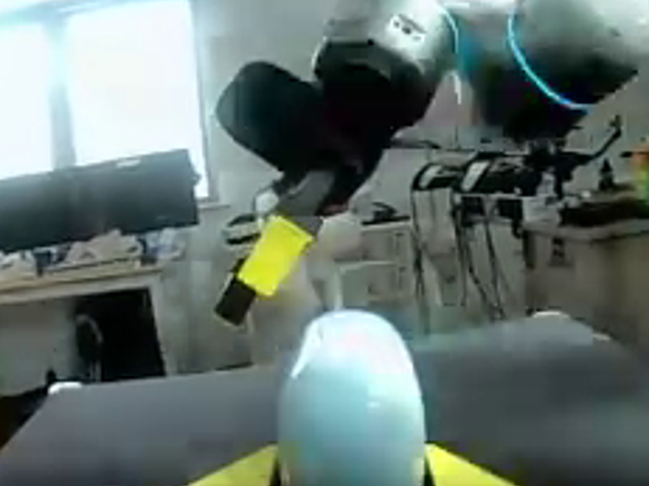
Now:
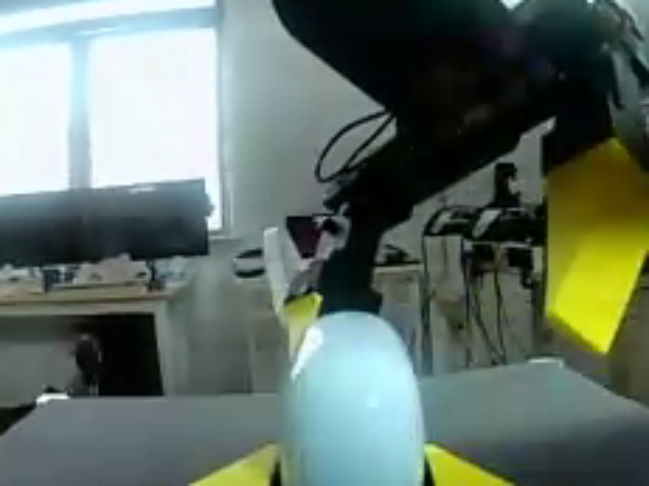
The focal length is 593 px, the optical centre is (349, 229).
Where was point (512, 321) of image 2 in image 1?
[505, 270]
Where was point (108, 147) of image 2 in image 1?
[90, 119]
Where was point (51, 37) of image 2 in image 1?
[25, 18]
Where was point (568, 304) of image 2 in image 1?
moved
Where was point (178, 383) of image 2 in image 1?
[178, 357]
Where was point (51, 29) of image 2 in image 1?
[25, 10]
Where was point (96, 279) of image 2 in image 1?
[89, 258]
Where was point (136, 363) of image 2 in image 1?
[135, 340]
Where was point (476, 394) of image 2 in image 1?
[474, 354]
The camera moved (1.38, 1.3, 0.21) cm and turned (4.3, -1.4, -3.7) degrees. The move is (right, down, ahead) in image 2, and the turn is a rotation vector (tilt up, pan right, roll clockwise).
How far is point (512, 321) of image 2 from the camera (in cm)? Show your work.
Match in image 1: (505, 270)
Lens distortion: small
Corrected for the turn = (505, 270) rotated by (-4.3, 1.4, 3.7) degrees = (518, 326)
Parallax in x = 518 - 512 = 6 px, too small to triangulate
Depth ≈ 219.9 cm
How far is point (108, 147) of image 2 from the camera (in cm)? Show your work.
Match in image 1: (90, 119)
Lens distortion: too large to triangulate
Depth ≈ 282.7 cm
